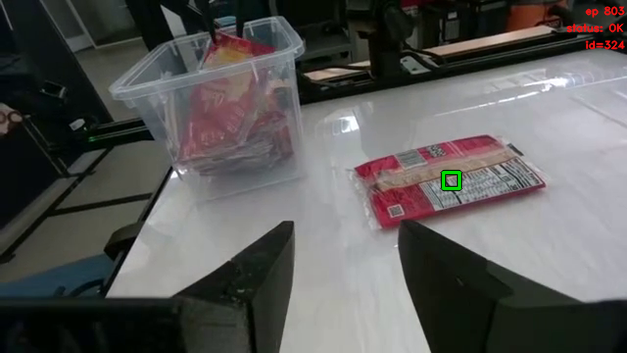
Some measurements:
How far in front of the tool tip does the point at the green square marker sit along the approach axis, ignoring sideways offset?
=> 19.6 centimetres
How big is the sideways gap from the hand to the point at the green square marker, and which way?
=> Right: 12.4 centimetres
